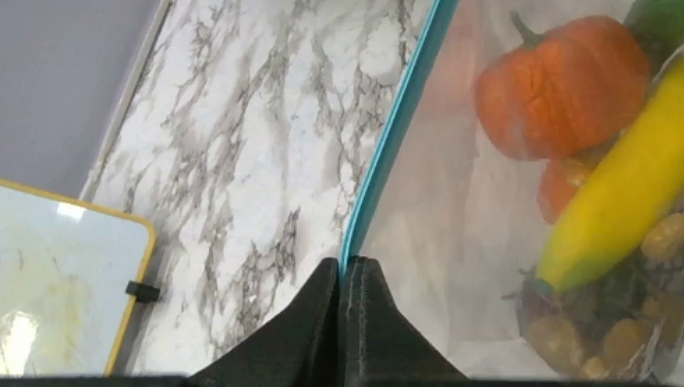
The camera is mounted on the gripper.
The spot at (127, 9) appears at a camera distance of 817 mm.
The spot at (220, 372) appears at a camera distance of 81 mm.
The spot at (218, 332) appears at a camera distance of 545 mm.
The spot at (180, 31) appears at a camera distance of 780 mm.
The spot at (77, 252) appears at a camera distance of 587 mm.
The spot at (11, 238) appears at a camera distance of 579 mm.
